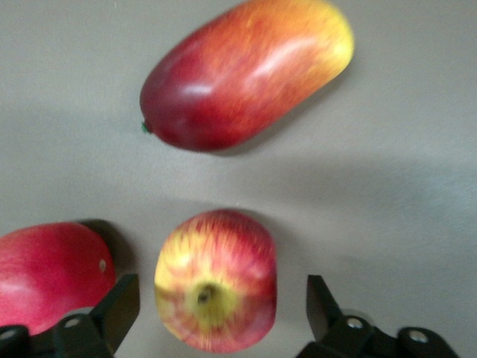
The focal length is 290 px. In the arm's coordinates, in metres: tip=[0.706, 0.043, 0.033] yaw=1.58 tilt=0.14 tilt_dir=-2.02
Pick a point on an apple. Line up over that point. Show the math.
Apple: at (215, 280)
Where the gripper would land: (222, 291)
Error right in the image ≈ 0.002 m
Error up in the image ≈ 0.016 m
Image right, in the arm's axes = (cos(yaw), sin(yaw)) = (cos(1.58), sin(1.58)) = (-0.009, 1.000)
Image up, in the arm's axes = (-sin(yaw), cos(yaw)) = (-1.000, -0.009)
Move = error right · image right + error up · image up = 0.002 · (-0.009, 1.000) + 0.016 · (-1.000, -0.009) = (-0.016, 0.002) m
Goal = tip + move = (0.706, 0.043) + (-0.016, 0.002) = (0.690, 0.045) m
Distance to move = √((-0.016)² + 0.002²) = 0.016 m
Lined up before moving (within 0.02 m)? 0.016 < 0.02, so yes
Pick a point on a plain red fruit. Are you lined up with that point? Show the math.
Plain red fruit: at (50, 272)
Where the gripper would land: (222, 291)
Error right in the image ≈ -0.091 m
Error up in the image ≈ 0.015 m
Image right, in the arm's axes = (cos(yaw), sin(yaw)) = (cos(1.58), sin(1.58)) = (-0.009, 1.000)
Image up, in the arm's axes = (-sin(yaw), cos(yaw)) = (-1.000, -0.009)
Move = error right · image right + error up · image up = -0.091 · (-0.009, 1.000) + 0.015 · (-1.000, -0.009) = (-0.014, -0.091) m
Goal = tip + move = (0.706, 0.043) + (-0.014, -0.091) = (0.692, -0.048) m
Distance to move = √((-0.014)² + (-0.091)²) = 0.092 m
Lined up (within 0.02 m)? 0.092 ≥ 0.02, so no
